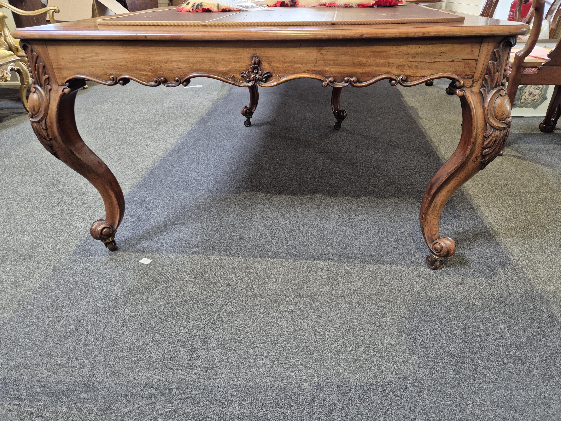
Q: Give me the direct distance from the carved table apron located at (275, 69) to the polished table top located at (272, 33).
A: around 10 cm
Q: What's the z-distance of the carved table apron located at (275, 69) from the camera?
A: around 124 cm
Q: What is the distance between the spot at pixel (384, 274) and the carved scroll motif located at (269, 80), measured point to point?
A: around 65 cm
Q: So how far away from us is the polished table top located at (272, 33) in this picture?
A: around 116 cm
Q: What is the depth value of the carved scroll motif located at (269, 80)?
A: around 125 cm
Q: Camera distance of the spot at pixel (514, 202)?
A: around 179 cm
